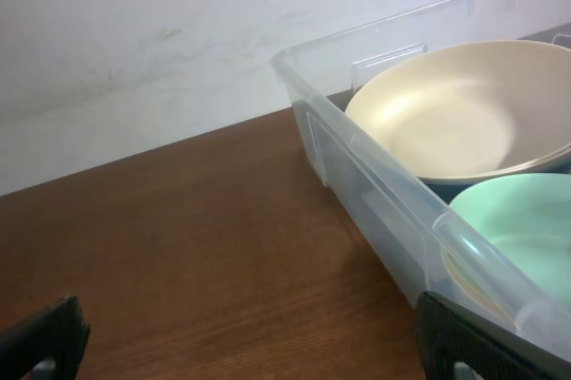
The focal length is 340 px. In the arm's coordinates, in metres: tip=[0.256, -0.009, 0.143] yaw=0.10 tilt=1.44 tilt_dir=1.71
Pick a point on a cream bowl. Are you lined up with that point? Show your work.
Cream bowl: at (453, 117)
Where the gripper would land if lowered vertically: below the picture
Gap right in the picture ≈ 0.195 m
Gap up in the picture ≈ 0.294 m
Picture right, in the arm's axes = (cos(yaw), sin(yaw)) = (cos(0.10), sin(0.10)) = (0.995, 0.100)
Picture up, in the arm's axes = (-sin(yaw), cos(yaw)) = (-0.100, 0.995)
Move = gap right × picture right + gap up × picture up = 0.195 × (0.995, 0.100) + 0.294 × (-0.100, 0.995) = (0.165, 0.312) m
New position = tip + move = (0.256, -0.009) + (0.165, 0.312) = (0.421, 0.303) m
Distance to move = √(0.165² + 0.312²) = 0.353 m
Lined up (within 0.02 m)? 0.353 ≥ 0.02, so no
